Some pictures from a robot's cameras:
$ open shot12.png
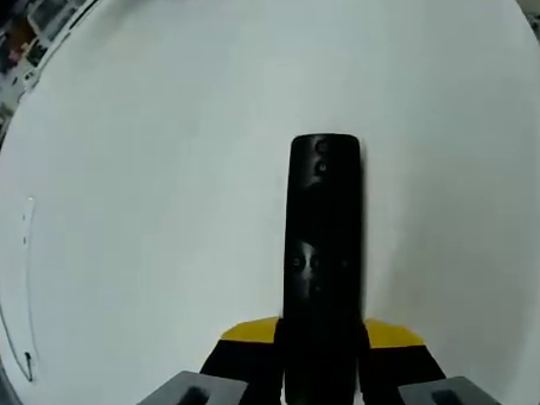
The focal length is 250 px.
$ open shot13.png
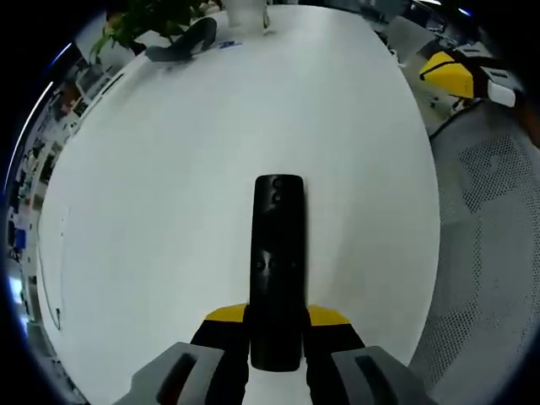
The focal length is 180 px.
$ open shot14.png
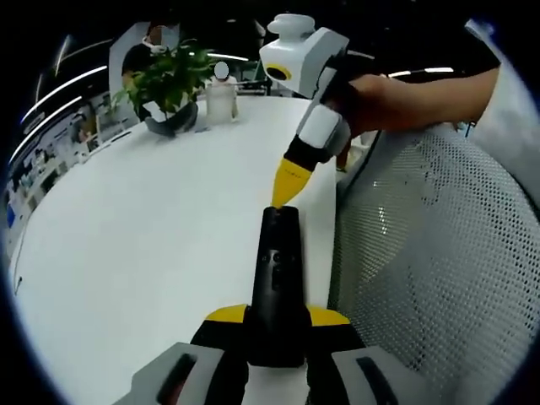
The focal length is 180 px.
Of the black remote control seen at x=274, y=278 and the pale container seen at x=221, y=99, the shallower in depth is the black remote control.
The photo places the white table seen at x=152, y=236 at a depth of 6.5 inches.
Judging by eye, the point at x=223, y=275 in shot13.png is 5.2 inches from the camera.
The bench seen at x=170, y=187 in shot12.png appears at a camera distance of 6.5 inches.
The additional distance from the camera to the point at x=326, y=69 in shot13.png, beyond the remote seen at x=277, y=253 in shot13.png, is 3.3 inches.
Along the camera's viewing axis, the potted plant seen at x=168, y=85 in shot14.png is 13.9 inches out.
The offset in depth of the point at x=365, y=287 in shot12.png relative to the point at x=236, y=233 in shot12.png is -1.0 inches.
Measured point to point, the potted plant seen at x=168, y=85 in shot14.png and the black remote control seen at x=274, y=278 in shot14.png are 23.8 inches apart.
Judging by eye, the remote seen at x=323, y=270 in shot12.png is 4.2 inches from the camera.
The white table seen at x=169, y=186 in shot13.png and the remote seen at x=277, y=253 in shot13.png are 5.1 inches apart.
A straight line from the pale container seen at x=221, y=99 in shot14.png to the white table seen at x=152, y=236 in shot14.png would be 17.7 inches long.
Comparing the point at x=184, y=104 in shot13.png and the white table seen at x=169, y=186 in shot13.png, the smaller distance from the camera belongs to the white table seen at x=169, y=186 in shot13.png.
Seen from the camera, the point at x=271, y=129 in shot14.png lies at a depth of 17.6 inches.
